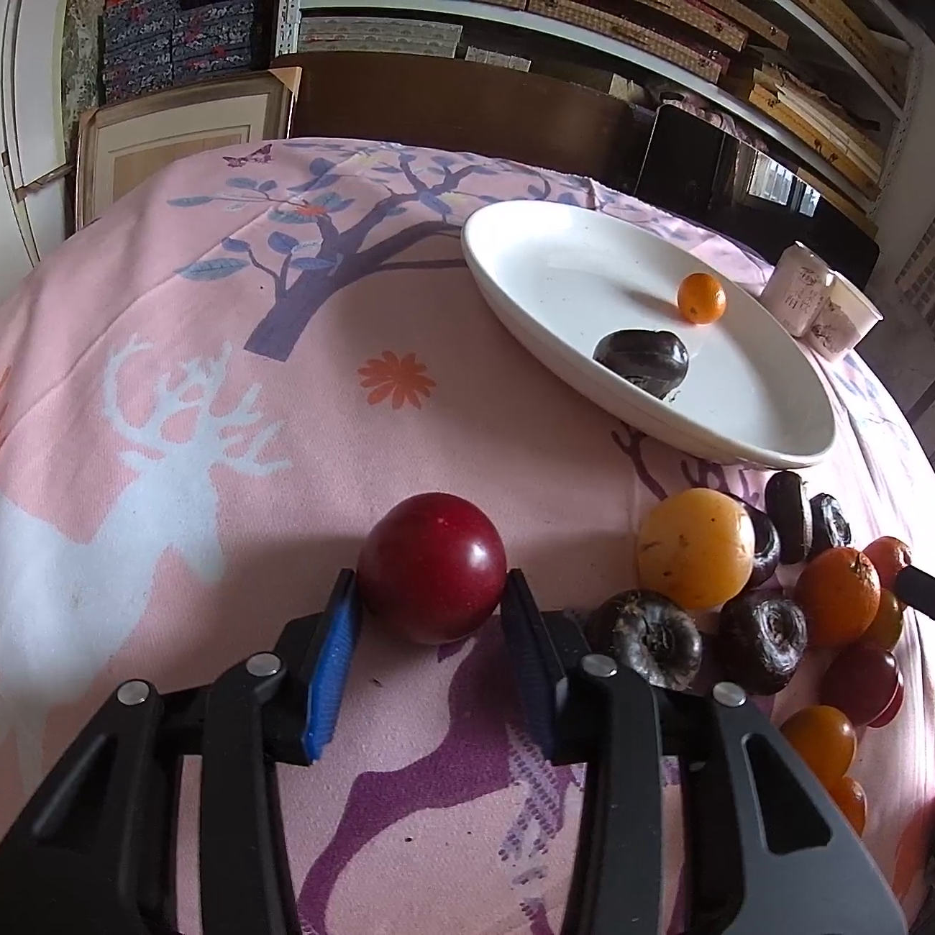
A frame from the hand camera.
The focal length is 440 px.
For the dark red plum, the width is 38 mm.
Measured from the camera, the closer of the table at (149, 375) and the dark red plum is the dark red plum.
